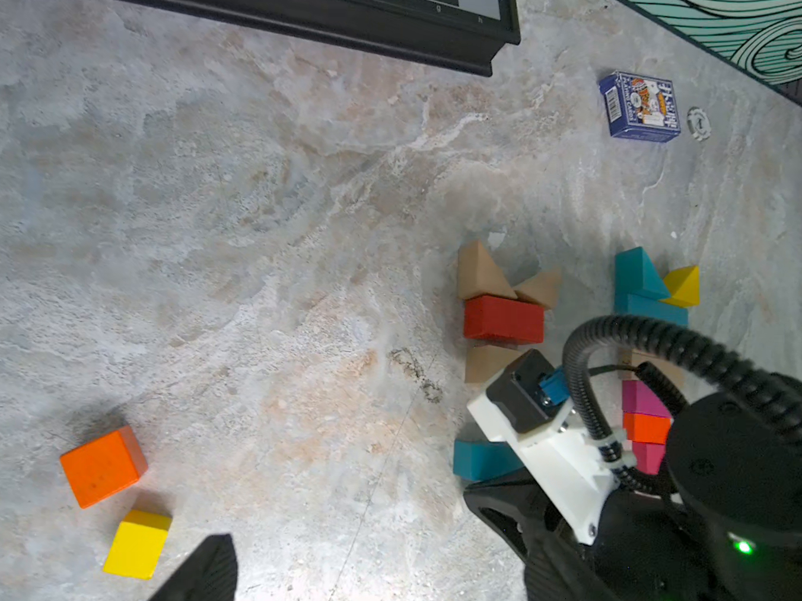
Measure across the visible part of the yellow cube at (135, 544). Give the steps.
Physical span ≈ 2.6 cm
Edges: (114, 536), (160, 553)
Span in pixels = sqrt((160 - 114)^2 + (553 - 536)^2) = 49 px
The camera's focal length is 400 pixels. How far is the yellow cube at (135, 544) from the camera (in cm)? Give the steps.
Depth = focal length * physical span / span in pixels = 400 * 2.6 / 49 = 21.2 cm
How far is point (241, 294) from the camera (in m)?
0.275
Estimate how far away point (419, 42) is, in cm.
33.5
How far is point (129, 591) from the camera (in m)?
0.235
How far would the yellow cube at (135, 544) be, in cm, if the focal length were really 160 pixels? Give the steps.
Depth = focal length * physical span / span in pixels = 160 * 2.6 / 49 = 8.5 cm
